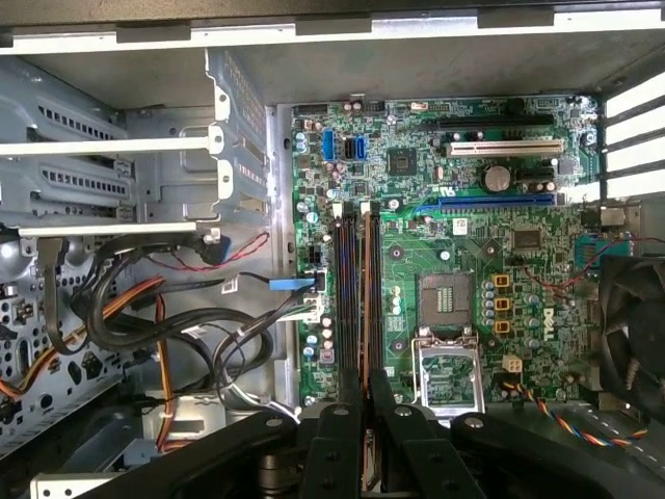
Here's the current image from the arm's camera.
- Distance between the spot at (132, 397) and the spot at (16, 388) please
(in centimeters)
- Roughly 10.6 centimeters.
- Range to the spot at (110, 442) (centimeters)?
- Roughly 28.5 centimeters.
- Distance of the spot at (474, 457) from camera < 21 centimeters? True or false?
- True.
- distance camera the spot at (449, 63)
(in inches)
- Roughly 10.4 inches.
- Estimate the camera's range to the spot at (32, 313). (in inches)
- Roughly 9.7 inches.
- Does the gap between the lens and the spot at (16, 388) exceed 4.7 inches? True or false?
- True.
